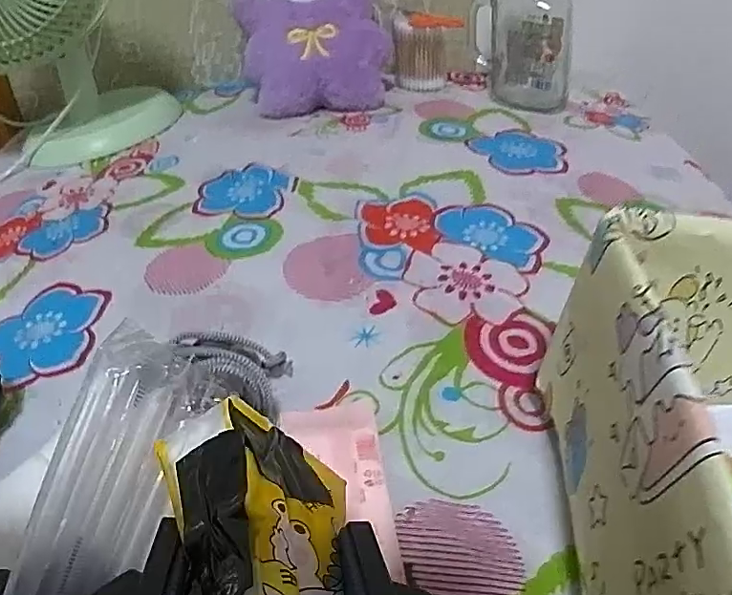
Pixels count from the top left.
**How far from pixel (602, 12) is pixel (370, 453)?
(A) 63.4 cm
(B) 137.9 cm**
A

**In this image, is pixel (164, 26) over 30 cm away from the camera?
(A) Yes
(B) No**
A

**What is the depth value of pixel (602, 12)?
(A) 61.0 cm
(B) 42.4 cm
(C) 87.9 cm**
A

